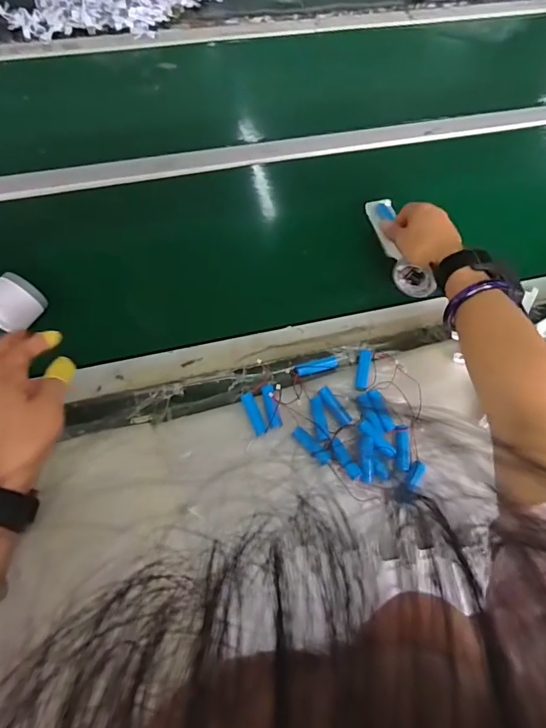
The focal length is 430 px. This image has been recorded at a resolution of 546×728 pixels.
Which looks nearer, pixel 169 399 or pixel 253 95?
pixel 169 399

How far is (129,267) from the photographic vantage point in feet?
2.418

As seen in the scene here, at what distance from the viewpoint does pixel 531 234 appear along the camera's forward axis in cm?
72.3

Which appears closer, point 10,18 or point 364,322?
point 364,322

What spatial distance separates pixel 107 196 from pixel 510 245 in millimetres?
675

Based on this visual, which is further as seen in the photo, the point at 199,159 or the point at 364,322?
the point at 199,159

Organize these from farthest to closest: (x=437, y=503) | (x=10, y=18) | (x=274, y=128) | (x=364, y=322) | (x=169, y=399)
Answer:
1. (x=274, y=128)
2. (x=10, y=18)
3. (x=364, y=322)
4. (x=169, y=399)
5. (x=437, y=503)

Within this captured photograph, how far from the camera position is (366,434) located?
462 mm

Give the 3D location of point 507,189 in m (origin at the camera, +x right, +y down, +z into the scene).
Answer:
(0.392, -0.291, 0.714)

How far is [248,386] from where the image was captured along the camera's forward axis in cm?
50.5

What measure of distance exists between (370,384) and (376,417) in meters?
0.040

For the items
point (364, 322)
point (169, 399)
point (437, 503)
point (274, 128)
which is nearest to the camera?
point (437, 503)

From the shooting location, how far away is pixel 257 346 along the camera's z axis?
52.4cm

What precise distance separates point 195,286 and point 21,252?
11.39 inches

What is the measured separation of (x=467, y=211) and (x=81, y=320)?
2.207ft

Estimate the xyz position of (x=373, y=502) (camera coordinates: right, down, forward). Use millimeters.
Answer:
(106, 146, 452)

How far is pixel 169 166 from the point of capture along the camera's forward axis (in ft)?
2.299

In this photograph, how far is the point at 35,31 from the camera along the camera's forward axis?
0.777 metres

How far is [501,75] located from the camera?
1231 millimetres

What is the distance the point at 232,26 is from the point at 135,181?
0.420 m

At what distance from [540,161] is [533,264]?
16.4cm

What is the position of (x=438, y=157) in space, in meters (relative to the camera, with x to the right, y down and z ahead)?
(0.270, -0.338, 0.700)

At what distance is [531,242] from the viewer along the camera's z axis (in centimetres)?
72.6
